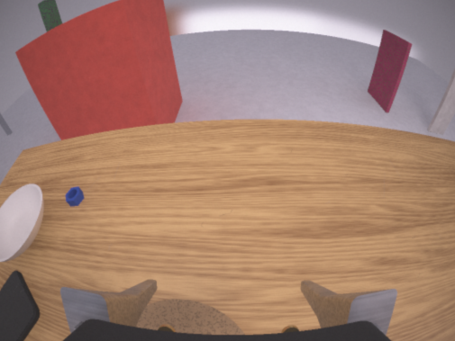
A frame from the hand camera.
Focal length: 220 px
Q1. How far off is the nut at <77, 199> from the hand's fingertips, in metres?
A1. About 0.190 m from the nut at <77, 199>.

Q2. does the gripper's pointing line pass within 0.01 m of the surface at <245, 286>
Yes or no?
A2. no

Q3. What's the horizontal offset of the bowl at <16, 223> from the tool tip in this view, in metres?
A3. Probably 0.264 m left.

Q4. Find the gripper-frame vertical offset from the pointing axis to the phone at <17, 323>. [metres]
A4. Target offset 0.069 m down.

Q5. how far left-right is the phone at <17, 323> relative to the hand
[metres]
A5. 0.195 m left to line up with the phone at <17, 323>.

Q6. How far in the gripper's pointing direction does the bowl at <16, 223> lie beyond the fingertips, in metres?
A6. Looks like 0.078 m.

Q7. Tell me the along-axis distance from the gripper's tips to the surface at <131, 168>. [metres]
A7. Around 0.121 m to go.

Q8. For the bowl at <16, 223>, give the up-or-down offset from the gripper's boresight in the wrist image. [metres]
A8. Target offset 0.014 m up.

